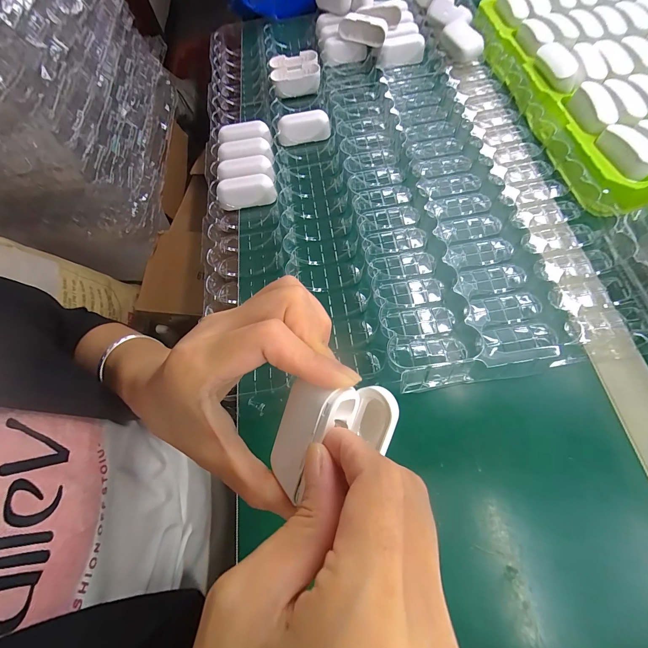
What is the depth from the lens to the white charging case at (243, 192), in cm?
34.1
